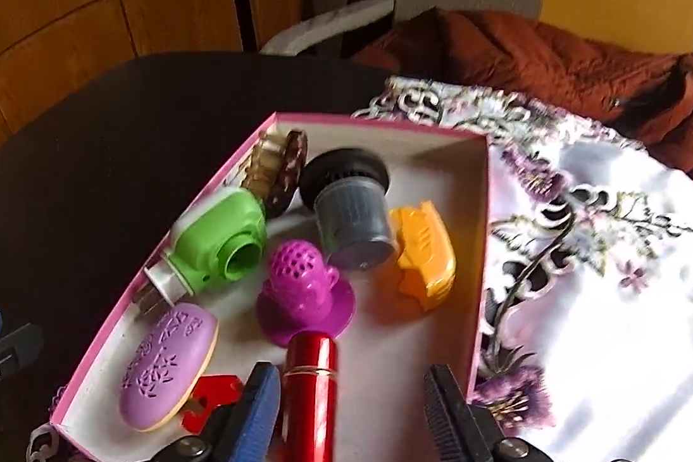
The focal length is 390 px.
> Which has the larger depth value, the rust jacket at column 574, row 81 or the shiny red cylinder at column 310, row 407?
the rust jacket
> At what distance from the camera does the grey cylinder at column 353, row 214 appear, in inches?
8.3 inches
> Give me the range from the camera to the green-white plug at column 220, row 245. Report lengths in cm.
20.3 centimetres
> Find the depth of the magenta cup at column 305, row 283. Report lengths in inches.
7.5 inches
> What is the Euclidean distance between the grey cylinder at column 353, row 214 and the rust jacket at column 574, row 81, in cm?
54.9 centimetres
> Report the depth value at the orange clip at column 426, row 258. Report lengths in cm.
20.4 centimetres
